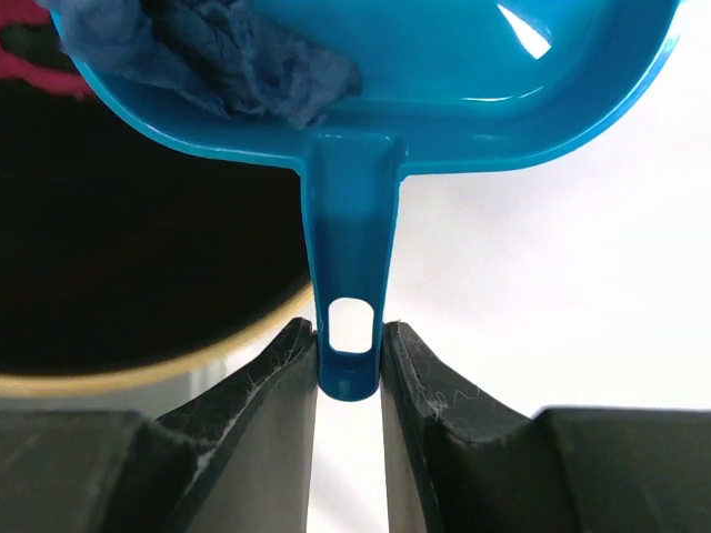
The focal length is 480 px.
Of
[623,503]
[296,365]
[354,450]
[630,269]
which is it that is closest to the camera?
[623,503]

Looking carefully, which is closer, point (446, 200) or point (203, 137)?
point (203, 137)

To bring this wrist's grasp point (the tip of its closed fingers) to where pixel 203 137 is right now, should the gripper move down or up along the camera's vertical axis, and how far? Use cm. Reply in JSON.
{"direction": "up", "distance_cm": 4.5}

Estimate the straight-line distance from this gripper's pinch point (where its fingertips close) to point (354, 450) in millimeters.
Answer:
268

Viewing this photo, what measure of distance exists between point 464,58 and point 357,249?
0.050m

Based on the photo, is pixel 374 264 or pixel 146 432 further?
pixel 374 264

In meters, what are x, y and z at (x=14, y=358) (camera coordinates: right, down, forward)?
(-0.120, 0.032, 0.169)

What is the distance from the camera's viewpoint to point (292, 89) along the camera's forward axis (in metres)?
0.107

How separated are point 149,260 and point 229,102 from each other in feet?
0.502

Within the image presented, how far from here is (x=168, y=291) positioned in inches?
8.68

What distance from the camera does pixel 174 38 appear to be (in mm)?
102

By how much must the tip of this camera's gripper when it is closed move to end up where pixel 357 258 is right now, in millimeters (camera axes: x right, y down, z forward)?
(3, -20, -32)

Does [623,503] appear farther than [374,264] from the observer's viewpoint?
No

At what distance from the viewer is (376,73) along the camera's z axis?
11.0cm

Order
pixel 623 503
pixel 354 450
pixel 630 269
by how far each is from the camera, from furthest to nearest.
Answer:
1. pixel 354 450
2. pixel 630 269
3. pixel 623 503

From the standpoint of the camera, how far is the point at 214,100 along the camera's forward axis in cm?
10.7

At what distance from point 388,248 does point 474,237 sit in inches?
6.86

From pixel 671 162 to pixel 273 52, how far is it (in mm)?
208

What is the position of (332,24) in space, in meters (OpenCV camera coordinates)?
(-0.005, -0.053, 0.105)

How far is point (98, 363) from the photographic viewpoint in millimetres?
178

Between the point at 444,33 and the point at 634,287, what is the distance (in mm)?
207

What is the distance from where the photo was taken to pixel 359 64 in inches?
4.31

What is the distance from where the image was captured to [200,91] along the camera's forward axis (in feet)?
0.346

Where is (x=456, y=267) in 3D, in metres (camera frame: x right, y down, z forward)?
(0.060, 0.000, 0.289)

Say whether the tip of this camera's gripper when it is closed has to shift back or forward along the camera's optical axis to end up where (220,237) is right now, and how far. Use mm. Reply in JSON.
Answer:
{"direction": "forward", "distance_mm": 96}

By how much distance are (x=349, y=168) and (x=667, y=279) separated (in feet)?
0.713

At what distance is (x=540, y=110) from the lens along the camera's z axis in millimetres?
107
